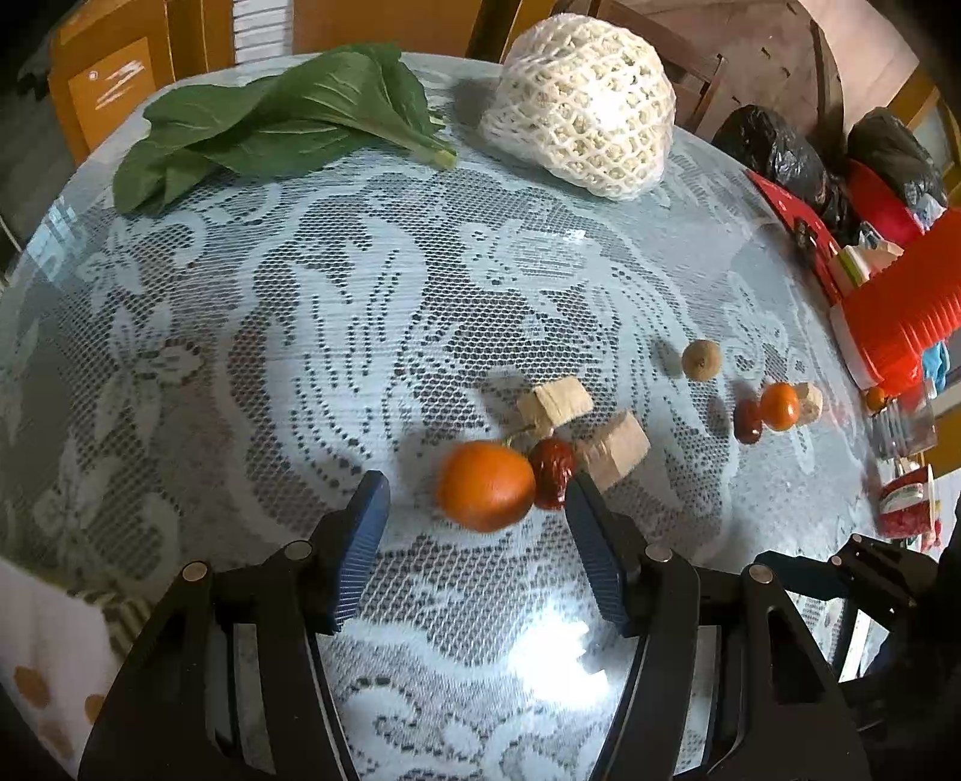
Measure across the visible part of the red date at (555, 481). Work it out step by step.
Physical size ≈ 2.8 cm
Edges: (549, 437), (560, 509)
Size in the image = √((560 − 549)² + (509 − 437)²) = 73 px
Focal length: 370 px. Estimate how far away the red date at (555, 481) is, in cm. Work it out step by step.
Distance from the camera = focal length × physical size ÷ size in the image = 370 × 2.8 ÷ 73 = 14.2 cm
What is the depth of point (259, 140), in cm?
15.5
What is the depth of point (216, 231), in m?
0.159
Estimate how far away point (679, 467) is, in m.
0.176
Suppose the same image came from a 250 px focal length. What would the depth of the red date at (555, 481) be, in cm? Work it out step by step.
Distance from the camera = focal length × physical size ÷ size in the image = 250 × 2.8 ÷ 73 = 9.6 cm
